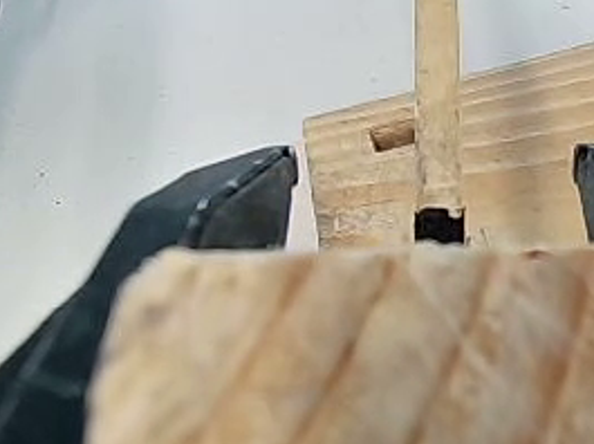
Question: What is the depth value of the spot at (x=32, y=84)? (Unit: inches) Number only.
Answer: 17.2

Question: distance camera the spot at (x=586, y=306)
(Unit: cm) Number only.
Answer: 5.7

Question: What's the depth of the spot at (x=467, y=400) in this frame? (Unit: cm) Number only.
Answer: 5.5

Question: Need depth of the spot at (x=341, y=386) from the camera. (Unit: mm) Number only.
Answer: 58

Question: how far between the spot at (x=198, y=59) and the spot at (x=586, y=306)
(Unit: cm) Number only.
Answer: 37.7

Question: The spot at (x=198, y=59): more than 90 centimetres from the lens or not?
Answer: no

